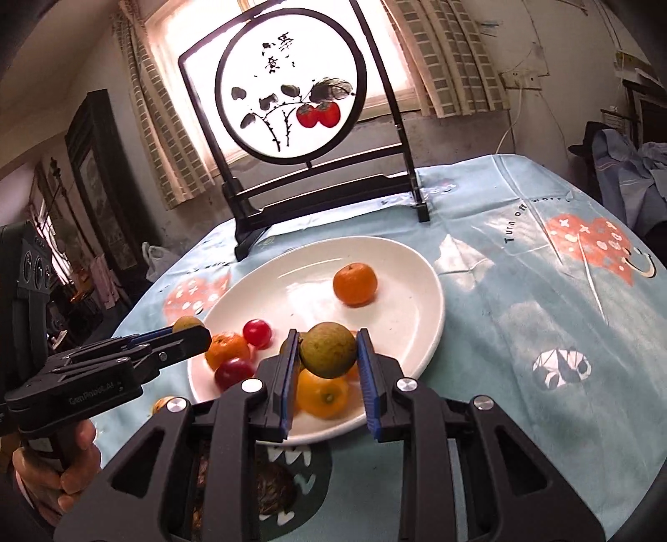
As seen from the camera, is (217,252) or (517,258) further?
(217,252)

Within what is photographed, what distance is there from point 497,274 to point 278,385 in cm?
22.8

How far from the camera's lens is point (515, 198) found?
305 mm

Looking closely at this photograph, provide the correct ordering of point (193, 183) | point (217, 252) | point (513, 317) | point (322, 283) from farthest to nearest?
1. point (193, 183)
2. point (217, 252)
3. point (322, 283)
4. point (513, 317)

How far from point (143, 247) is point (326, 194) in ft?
3.685

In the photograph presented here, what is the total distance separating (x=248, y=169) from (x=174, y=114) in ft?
1.611

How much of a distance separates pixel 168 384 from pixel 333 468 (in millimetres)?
227

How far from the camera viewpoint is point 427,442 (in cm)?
4.9

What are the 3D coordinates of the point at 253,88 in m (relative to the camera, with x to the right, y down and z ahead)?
(-0.139, -0.332, 0.361)

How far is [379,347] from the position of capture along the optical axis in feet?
0.676

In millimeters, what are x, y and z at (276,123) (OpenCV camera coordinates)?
(-97, -265, 397)

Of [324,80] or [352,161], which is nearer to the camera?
[324,80]

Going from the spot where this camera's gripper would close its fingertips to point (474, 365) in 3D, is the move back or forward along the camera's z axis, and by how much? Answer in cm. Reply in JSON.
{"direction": "forward", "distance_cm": 3.2}

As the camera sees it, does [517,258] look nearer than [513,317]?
No

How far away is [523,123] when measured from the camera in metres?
0.686

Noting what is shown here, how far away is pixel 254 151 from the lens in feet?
1.456

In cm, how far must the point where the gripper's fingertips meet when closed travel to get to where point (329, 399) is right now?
4.3

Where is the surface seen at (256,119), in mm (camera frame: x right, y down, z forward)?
(-138, -283, 403)

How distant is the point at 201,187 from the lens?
1084mm

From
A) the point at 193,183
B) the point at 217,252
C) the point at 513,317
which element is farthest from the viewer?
the point at 193,183

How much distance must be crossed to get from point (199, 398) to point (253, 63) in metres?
0.500

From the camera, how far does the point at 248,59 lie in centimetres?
32.3

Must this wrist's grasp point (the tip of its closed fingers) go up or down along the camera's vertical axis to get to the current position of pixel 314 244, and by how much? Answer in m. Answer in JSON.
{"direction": "up", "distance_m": 0.073}

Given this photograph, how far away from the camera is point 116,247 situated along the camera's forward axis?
1.305 m

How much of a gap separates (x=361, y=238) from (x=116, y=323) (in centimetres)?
194.8

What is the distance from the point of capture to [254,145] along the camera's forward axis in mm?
440

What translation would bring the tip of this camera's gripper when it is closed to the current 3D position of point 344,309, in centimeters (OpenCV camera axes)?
(1.3, 0.1, 13.1)
